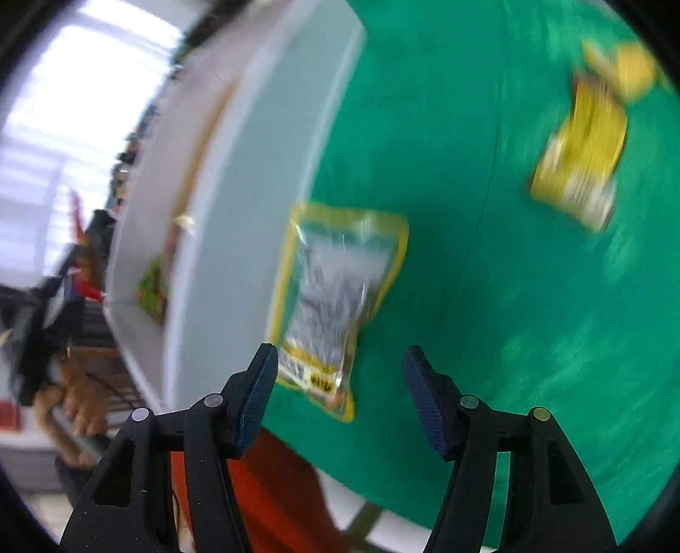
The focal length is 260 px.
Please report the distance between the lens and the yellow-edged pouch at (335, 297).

About 194 mm from the camera.

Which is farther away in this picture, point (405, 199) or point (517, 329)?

Point (405, 199) is further away.

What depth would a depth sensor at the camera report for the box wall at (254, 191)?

Maybe 185 mm.

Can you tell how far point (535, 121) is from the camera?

About 124 mm.

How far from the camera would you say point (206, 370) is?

Roughly 175 mm from the viewpoint.

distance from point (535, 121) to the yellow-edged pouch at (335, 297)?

Around 209 mm.

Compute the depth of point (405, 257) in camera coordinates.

The depth is 171 mm.

